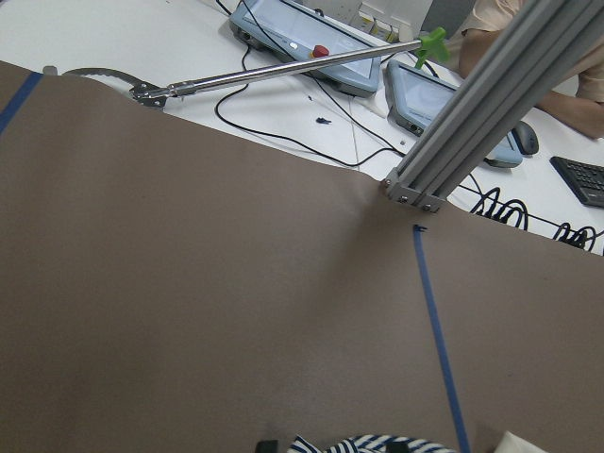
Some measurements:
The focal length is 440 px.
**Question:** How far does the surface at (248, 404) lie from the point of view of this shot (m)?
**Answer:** 0.289

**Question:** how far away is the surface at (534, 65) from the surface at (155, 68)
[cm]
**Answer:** 51.3

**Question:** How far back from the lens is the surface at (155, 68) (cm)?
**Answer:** 65.3

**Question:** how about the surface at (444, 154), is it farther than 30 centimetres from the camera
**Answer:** yes

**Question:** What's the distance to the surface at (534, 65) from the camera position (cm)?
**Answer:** 37.0

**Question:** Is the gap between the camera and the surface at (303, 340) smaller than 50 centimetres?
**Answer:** yes

